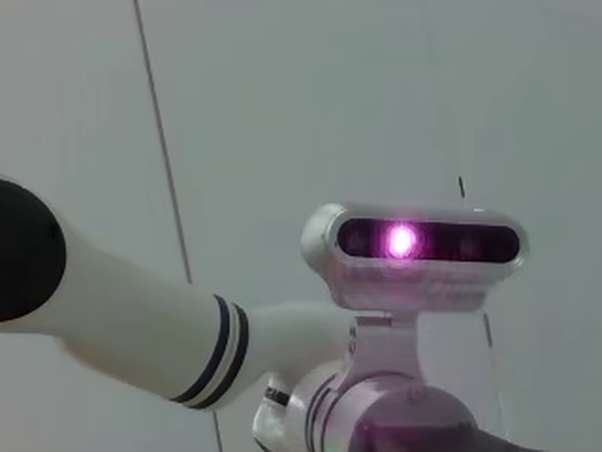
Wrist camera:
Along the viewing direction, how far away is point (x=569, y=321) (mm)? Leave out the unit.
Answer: 1418
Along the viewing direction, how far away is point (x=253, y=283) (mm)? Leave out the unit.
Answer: 1488
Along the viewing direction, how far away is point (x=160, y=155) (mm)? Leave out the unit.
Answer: 1509
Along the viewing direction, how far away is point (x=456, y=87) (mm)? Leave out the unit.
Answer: 1443
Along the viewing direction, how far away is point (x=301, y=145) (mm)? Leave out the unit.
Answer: 1482
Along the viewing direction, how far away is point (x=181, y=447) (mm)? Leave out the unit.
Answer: 1497
